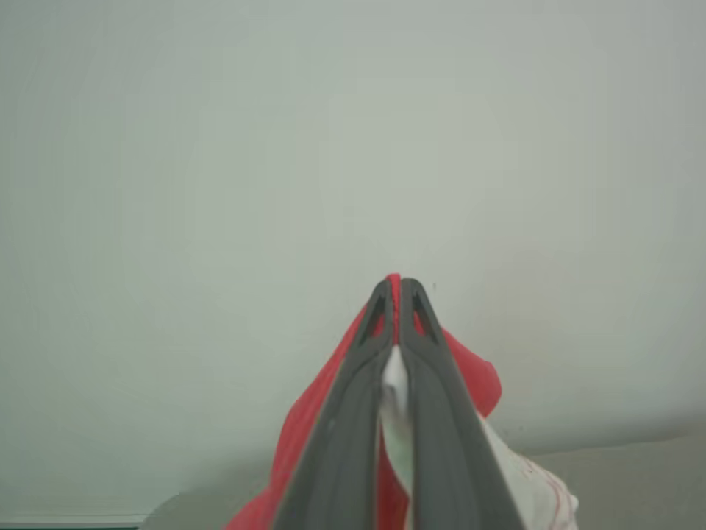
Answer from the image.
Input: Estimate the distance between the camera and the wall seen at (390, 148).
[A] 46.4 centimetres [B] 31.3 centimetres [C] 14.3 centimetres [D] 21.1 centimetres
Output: [A]
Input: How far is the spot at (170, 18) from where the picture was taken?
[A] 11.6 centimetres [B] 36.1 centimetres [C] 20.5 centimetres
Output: [B]
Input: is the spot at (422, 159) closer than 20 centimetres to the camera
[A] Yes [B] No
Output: [B]
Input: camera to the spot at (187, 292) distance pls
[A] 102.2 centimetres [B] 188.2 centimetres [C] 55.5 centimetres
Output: [C]
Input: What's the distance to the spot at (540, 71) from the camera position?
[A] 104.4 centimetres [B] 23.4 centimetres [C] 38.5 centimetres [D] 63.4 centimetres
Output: [C]
